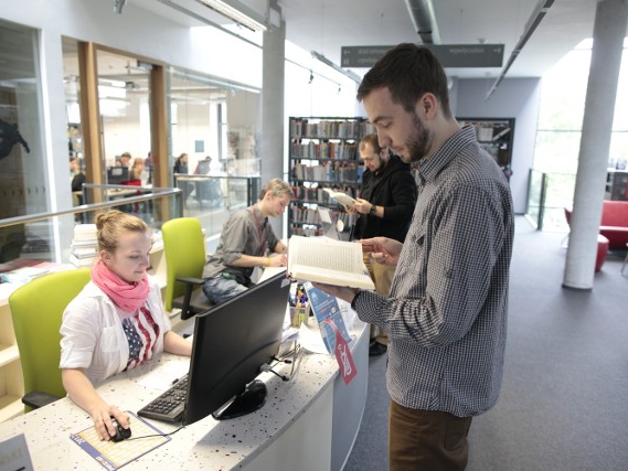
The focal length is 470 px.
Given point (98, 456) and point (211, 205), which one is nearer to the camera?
point (98, 456)

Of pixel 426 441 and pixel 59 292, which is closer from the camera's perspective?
pixel 426 441

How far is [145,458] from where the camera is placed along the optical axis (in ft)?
4.37

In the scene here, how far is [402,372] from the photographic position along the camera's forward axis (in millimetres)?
1351

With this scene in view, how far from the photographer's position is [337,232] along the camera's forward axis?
3.17 meters

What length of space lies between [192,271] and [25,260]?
4.62ft

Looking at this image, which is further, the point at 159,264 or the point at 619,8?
the point at 619,8

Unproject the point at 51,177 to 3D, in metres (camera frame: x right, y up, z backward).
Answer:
(-3.06, 0.68, -5.46)

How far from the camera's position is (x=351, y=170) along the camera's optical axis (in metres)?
6.89

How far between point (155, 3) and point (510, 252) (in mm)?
6593

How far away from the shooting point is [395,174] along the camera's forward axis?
381 centimetres

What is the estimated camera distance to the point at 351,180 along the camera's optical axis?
6942 mm

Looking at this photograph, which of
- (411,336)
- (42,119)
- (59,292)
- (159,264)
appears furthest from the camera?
(42,119)

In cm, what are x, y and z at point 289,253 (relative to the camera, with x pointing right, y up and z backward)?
(-8, -6, -148)

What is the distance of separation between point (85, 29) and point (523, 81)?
10.9 m

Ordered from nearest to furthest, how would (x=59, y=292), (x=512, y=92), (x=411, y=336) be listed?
(x=411, y=336) → (x=59, y=292) → (x=512, y=92)

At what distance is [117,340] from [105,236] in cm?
41

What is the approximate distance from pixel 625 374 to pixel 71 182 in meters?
6.11

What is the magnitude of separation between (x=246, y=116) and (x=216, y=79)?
110 centimetres

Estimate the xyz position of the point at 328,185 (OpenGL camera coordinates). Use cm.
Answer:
(21, 74, -703)

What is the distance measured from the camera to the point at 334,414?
6.96ft

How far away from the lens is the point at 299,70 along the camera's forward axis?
435 inches

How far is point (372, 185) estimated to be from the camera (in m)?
3.97
